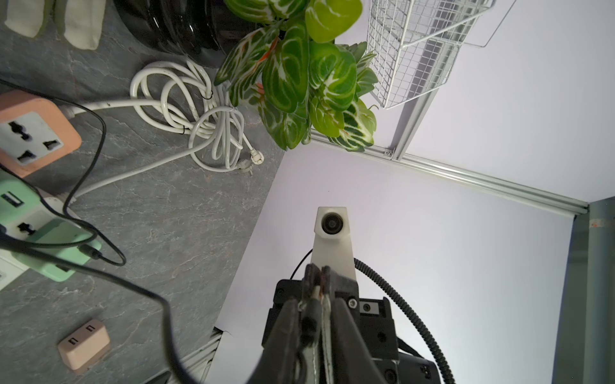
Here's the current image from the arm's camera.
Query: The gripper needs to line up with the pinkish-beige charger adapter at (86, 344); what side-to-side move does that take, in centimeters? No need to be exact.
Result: left: 29
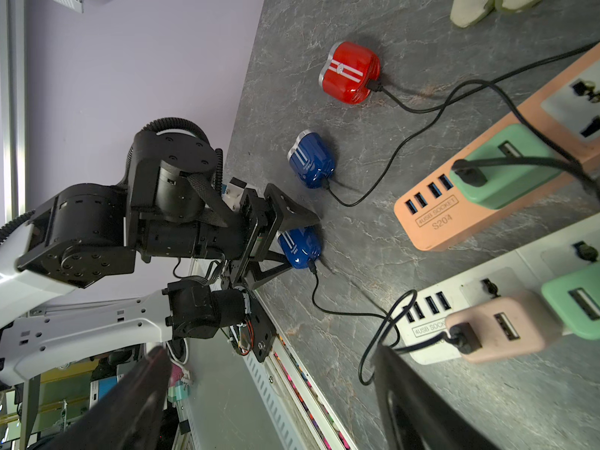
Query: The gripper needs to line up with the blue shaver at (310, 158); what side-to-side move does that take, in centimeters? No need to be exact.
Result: right: 5
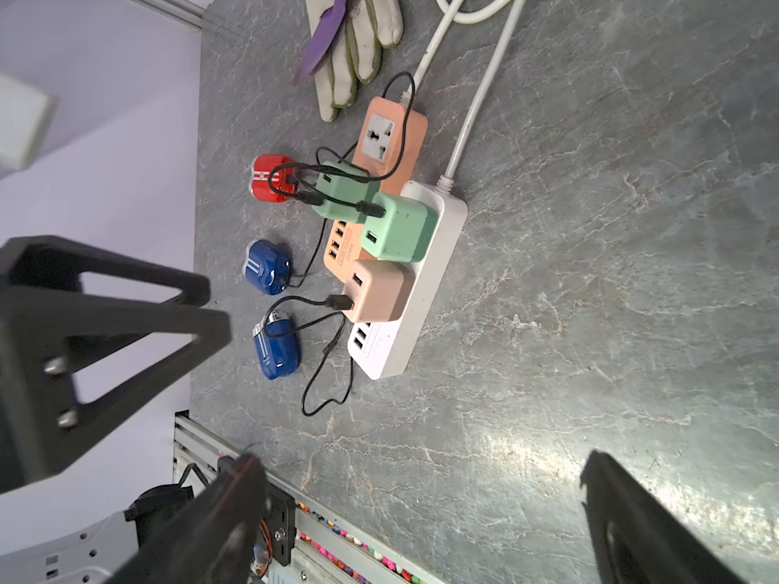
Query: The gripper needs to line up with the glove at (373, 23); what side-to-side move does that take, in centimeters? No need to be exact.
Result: left: 5
